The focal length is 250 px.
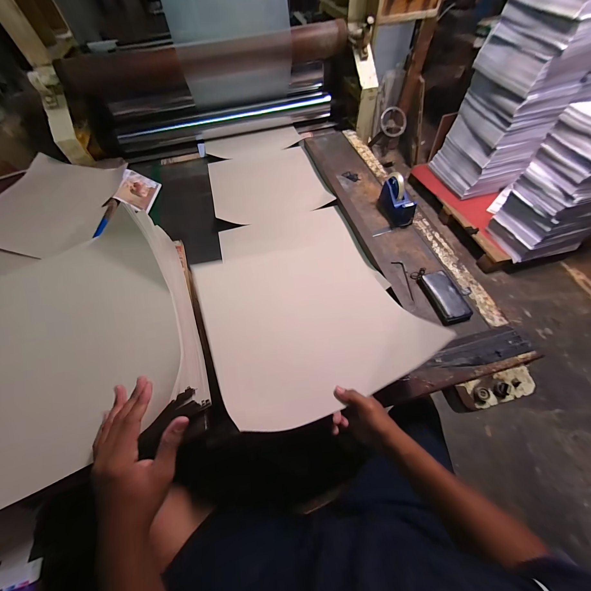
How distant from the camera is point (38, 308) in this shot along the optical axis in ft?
1.624

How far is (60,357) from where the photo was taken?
1.710 feet

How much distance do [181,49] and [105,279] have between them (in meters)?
0.925

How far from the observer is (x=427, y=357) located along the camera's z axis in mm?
478

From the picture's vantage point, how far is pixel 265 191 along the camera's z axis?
3.444 feet

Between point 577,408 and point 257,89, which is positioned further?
point 577,408

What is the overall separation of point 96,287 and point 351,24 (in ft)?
4.805

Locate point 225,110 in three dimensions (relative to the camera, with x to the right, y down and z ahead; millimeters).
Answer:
(-331, -876, 1201)

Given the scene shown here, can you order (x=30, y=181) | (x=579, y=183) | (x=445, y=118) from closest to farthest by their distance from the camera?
(x=30, y=181)
(x=579, y=183)
(x=445, y=118)

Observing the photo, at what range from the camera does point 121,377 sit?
0.593 meters

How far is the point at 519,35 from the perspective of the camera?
1384 mm

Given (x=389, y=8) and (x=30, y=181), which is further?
(x=389, y=8)

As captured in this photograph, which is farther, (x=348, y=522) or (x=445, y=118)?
(x=445, y=118)

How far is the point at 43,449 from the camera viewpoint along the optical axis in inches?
18.92

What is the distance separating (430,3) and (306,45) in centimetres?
56.9

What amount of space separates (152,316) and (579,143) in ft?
6.633

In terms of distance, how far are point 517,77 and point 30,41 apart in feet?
7.510

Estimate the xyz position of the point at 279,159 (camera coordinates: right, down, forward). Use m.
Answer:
(-0.072, -0.617, 1.151)

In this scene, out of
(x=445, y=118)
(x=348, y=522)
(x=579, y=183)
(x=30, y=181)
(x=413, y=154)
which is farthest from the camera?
(x=413, y=154)

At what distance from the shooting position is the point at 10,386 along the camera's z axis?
1.539 ft

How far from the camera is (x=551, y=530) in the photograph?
3.485 ft

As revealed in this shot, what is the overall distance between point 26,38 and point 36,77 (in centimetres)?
15.3

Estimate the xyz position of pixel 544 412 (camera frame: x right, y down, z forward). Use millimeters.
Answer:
(1271, 599, 1295)
